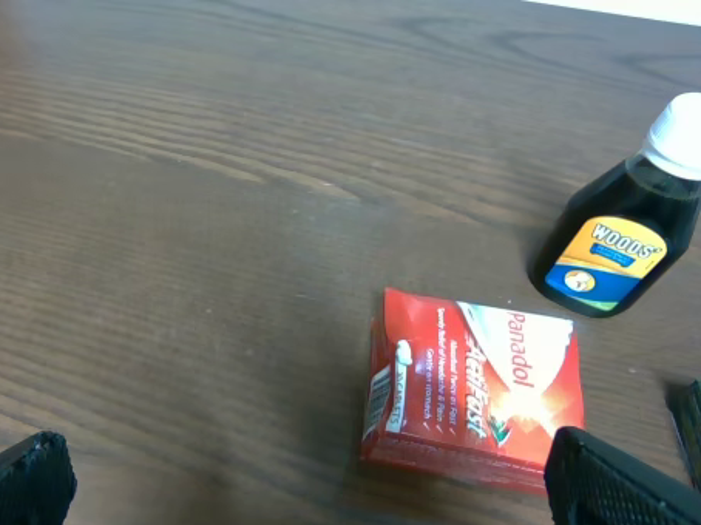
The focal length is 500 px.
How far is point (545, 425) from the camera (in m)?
0.19
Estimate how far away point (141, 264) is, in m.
0.27
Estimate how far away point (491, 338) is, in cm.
21.1
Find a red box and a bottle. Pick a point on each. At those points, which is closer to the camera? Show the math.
Red box: pixel (473, 377), depth: about 20.0 cm
Bottle: pixel (621, 237), depth: about 22.0 cm
Compare the depths: 20.0 < 22.0
Closer: red box
